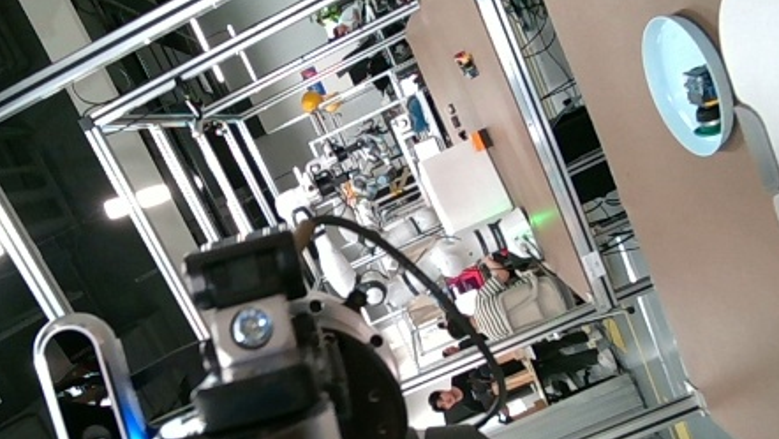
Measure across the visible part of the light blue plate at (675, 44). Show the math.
True span ≈ 17.1 cm
Opposite edges: (666, 17), (711, 152)
Span in the image = √((711 - 666)² + (152 - 17)²) = 142 px
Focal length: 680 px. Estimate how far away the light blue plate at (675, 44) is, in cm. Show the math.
Distance from the camera = focal length · true span / span in the image = 680 · 17.1 / 142 = 81.9 cm
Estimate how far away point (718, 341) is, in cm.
115.8
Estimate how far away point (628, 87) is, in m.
1.049
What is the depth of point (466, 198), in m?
2.736
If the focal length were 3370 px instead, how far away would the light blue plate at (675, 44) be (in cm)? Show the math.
Distance from the camera = focal length · true span / span in the image = 3370 · 17.1 / 142 = 405.8 cm
